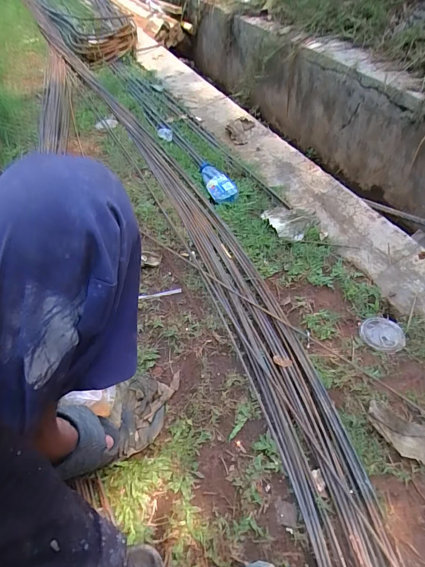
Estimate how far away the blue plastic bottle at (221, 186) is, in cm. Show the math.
Opposite edges: (203, 163), (230, 202)
Real size ~ 15.1 cm
Size in pixels = sqrt((230 - 203)**2 + (202 - 163)**2) = 47 px
Focal length ~ 340 px
Distance from the camera = focal length * real size / size in pixels = 340 * 15.1 / 47 = 109.2 cm
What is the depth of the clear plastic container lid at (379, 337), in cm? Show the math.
Opposite edges: (359, 335), (405, 335)
Real size ~ 10.1 cm
Size in pixels = 405 - 359 = 46 px
Distance from the camera = focal length * real size / size in pixels = 340 * 10.1 / 46 = 74.7 cm
